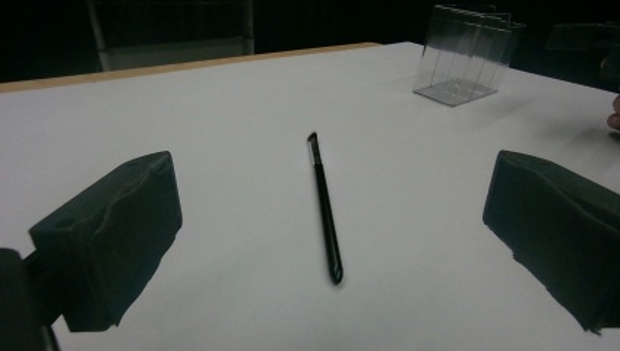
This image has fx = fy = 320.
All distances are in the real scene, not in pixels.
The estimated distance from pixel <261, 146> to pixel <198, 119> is 3.1 in.
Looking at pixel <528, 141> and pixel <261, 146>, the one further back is pixel <528, 141>.
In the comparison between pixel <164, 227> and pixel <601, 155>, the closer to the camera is pixel <164, 227>.
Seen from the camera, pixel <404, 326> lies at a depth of 5.6 in.
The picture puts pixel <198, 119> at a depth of 11.8 in.
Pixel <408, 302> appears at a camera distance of 6.0 in.
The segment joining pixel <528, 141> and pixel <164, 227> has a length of 14.1 in.
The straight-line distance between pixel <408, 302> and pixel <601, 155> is 11.5 in.
